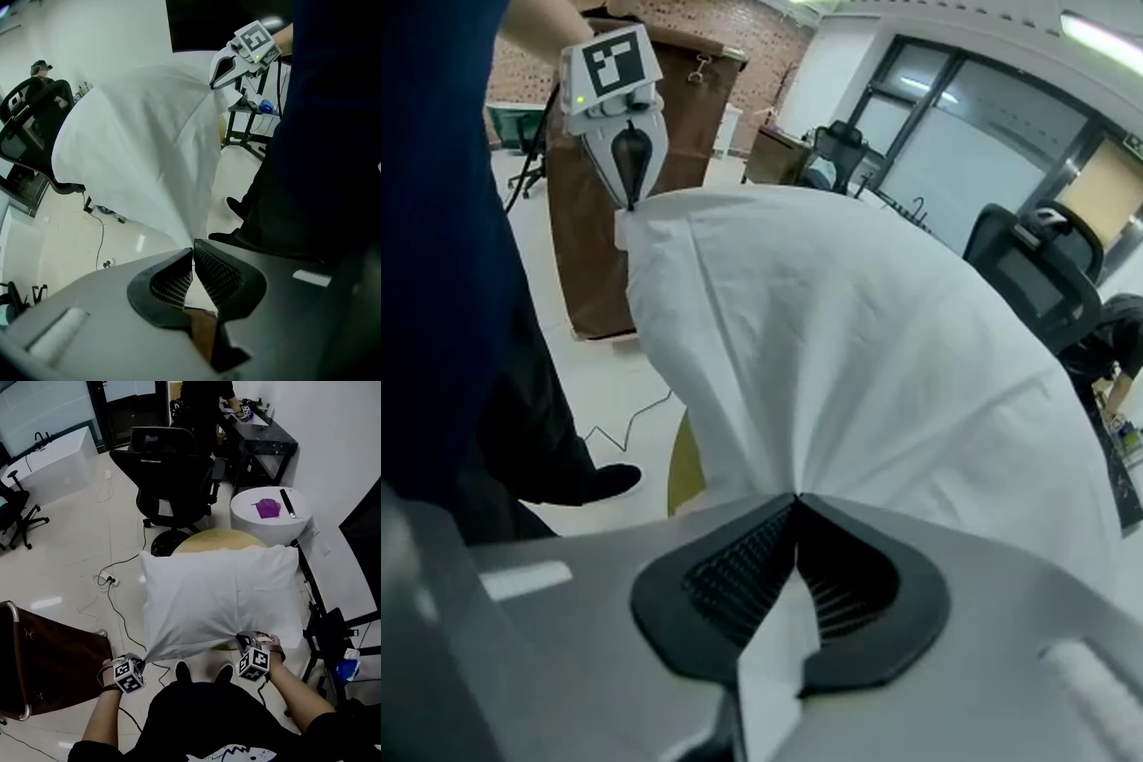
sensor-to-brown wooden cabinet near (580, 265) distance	624 millimetres.
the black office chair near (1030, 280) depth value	423 millimetres.
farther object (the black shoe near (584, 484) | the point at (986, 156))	The point at (986, 156).
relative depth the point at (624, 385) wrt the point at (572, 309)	258 millimetres.
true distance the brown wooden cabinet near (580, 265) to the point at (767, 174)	2494 millimetres.
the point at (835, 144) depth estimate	1767 millimetres.
